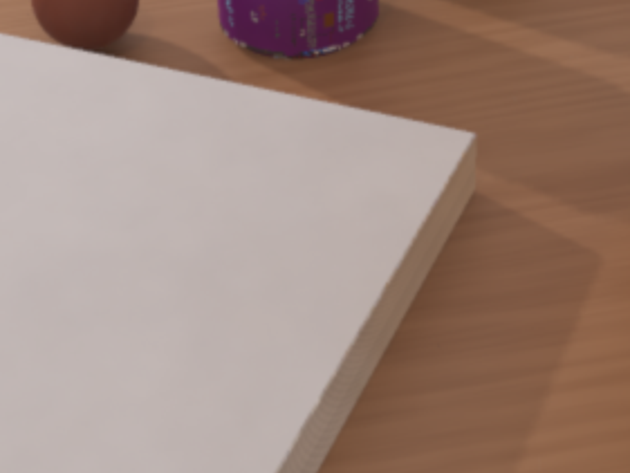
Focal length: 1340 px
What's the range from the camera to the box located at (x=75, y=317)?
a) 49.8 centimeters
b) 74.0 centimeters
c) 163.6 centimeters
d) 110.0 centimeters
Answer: a
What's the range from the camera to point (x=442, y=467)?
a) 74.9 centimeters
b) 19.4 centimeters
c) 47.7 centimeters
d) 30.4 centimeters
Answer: c
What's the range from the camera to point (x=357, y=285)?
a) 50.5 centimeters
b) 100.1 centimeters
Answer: a
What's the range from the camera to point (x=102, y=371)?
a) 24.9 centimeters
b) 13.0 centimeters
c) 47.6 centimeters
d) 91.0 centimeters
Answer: c
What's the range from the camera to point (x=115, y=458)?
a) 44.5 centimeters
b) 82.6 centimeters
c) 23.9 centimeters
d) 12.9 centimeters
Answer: a
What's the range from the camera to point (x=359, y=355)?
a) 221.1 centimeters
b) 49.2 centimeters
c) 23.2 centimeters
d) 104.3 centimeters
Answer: b
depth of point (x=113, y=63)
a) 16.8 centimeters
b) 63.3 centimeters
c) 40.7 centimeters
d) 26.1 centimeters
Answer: b
